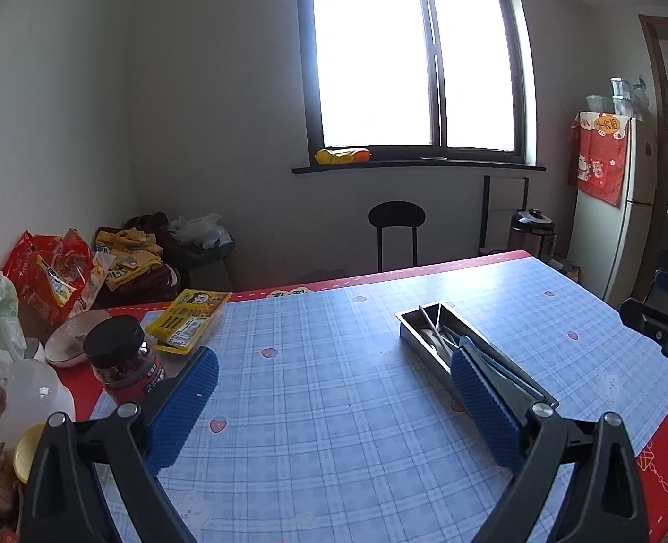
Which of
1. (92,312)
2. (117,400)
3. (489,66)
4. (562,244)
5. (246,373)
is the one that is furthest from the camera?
(562,244)

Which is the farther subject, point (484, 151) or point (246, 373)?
point (484, 151)

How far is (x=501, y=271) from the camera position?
658 millimetres

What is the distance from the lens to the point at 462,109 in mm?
1380

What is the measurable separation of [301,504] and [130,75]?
1.642 metres

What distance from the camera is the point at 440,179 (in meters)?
1.381

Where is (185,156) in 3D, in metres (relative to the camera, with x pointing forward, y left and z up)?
(1.121, 0.670, 0.519)

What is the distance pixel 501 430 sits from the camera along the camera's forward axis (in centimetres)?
6.5

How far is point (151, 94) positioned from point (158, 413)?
1.477 m

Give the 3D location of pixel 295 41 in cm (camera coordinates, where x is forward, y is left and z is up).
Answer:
(101.7, 17.5, 104.7)

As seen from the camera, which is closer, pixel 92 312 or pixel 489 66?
pixel 92 312

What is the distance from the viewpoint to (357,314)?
55.6cm

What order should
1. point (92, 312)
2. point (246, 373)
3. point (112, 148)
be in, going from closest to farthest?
point (246, 373), point (92, 312), point (112, 148)

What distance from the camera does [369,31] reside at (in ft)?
3.651

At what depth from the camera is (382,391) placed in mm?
378

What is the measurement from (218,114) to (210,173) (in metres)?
0.275

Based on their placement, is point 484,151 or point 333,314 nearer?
point 333,314

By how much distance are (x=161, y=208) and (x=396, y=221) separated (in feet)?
3.561

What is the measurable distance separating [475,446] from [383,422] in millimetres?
121

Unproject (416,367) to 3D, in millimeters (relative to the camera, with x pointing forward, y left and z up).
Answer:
(413, -125, -145)

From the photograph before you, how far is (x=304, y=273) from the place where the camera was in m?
1.431

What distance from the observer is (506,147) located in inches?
60.17

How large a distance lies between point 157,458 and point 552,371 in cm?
50.1
